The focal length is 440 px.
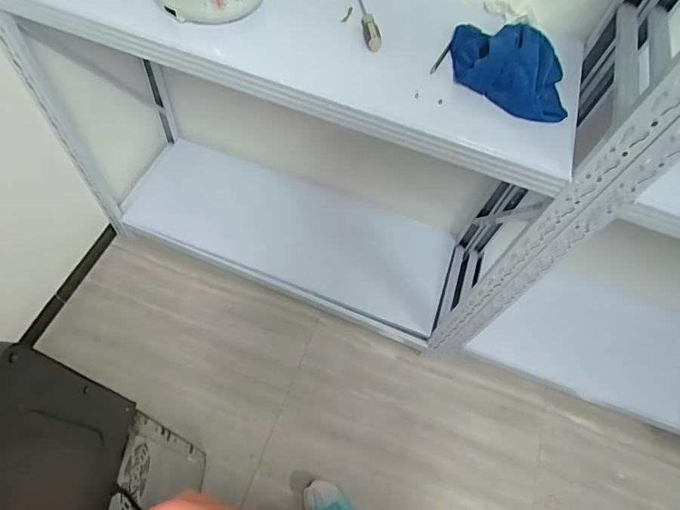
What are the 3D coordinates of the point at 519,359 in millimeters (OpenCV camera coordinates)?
(767, 447, 1896)

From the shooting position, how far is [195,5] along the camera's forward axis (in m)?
0.762

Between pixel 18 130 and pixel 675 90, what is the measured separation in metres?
1.322

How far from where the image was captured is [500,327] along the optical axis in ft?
6.491

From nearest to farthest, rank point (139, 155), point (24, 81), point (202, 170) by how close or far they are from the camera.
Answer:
point (24, 81) < point (139, 155) < point (202, 170)

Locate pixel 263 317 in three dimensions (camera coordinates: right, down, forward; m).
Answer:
(-0.258, 0.209, 1.490)

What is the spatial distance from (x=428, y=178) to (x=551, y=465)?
3.425ft

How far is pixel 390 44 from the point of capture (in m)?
0.886

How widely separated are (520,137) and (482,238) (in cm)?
84.4

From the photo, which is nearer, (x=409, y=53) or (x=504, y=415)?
(x=409, y=53)

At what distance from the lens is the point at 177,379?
1.445m

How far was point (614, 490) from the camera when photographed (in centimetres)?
142.5

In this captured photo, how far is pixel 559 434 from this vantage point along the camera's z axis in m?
1.458

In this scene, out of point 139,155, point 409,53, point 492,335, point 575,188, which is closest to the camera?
point 575,188

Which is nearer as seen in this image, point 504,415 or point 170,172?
point 504,415

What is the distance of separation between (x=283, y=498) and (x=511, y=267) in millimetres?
908

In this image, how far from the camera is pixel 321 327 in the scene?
1.543 m

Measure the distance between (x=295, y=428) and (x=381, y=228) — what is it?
78.9 cm

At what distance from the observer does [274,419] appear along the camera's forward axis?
136.7 centimetres

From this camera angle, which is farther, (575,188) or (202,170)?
(202,170)

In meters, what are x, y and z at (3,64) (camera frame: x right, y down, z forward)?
(-0.743, -0.421, 0.979)

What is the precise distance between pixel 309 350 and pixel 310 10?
100.9cm

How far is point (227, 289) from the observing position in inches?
67.40
